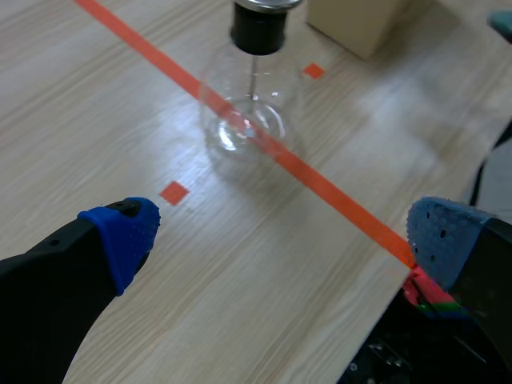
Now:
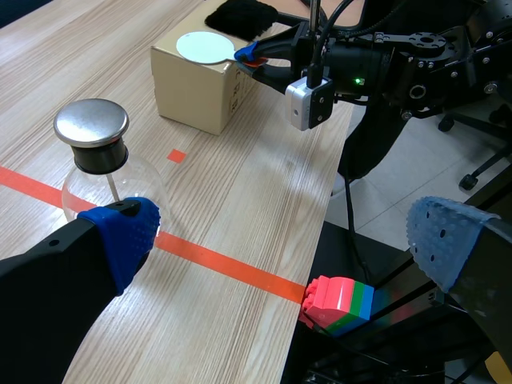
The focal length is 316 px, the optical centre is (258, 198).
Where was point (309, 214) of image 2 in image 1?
[449, 176]
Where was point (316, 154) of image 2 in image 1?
[480, 109]
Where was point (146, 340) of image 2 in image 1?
[242, 246]
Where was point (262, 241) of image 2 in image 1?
[386, 188]
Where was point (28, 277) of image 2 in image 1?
on the gripper
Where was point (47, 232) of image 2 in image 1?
[173, 114]
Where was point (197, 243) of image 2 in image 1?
[314, 168]
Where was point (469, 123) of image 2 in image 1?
out of view
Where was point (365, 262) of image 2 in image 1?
hidden
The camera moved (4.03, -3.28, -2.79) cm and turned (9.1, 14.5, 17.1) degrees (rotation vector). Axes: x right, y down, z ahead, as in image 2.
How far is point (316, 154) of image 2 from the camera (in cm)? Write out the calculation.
Match in image 1: (480, 109)
Lens distortion: small
Corrected for the turn = (480, 109) rotated by (-9.1, -14.5, -17.1) degrees = (349, 127)
Disparity in x = 349 − 316 = 33 px
Pixels from centre = 349 − 258 = 91 px
Depth = (focal length × move right − pixels from centre × move ahead) / disparity = (316 × 4.03 − 91 × (-2.79)) / 33 = (1273.48 − (-253.89)) / 33 = 1527.37 / 33 = 46.3 cm
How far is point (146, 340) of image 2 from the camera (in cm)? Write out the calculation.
Match in image 1: (242, 246)
Lens distortion: small
Corrected for the turn = (242, 246) rotated by (-9.1, -14.5, -17.1) degrees = (182, 317)
Disparity in x = 182 − 146 = 36 px
Pixels from centre = 182 − 258 = -76 px
Depth = (focal length × move right − pixels from centre × move ahead) / disparity = (316 × 4.03 − (-76) × (-2.79)) / 36 = (1273.48 − 212.04) / 36 = 1061.44 / 36 = 29.5 cm
